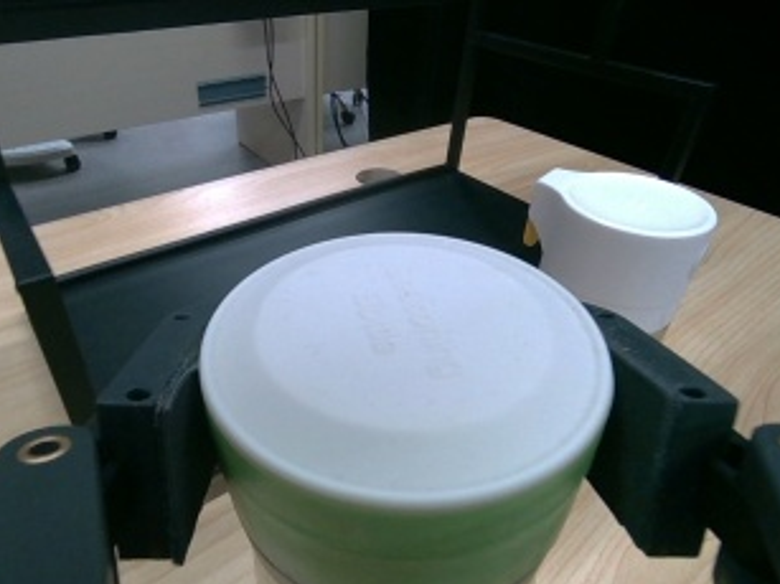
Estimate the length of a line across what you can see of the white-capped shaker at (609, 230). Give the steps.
Actual size ≈ 7.4 cm
Opposite edges: (533, 193), (692, 272)
Size in pixels = √((692 − 533)² + (272 − 193)²) = 178 px
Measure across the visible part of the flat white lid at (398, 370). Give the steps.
Actual size ≈ 5.0 cm
Opposite edges: (201, 370), (611, 370)
Size in pixels = 611 − 201 = 410 px
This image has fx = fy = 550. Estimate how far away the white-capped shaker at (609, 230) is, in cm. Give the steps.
Depth = focal length × actual size ÷ size in pixels = 550 × 7.4 ÷ 178 = 22.9 cm
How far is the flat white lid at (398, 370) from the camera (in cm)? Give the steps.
Depth = focal length × actual size ÷ size in pixels = 550 × 5.0 ÷ 410 = 6.7 cm
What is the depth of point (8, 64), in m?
1.40
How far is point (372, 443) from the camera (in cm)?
5.9
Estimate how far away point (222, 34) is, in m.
1.57
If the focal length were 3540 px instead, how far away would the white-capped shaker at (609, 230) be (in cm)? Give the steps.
Depth = focal length × actual size ÷ size in pixels = 3540 × 7.4 ÷ 178 = 147.2 cm
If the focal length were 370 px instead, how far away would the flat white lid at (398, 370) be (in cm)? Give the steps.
Depth = focal length × actual size ÷ size in pixels = 370 × 5.0 ÷ 410 = 4.5 cm
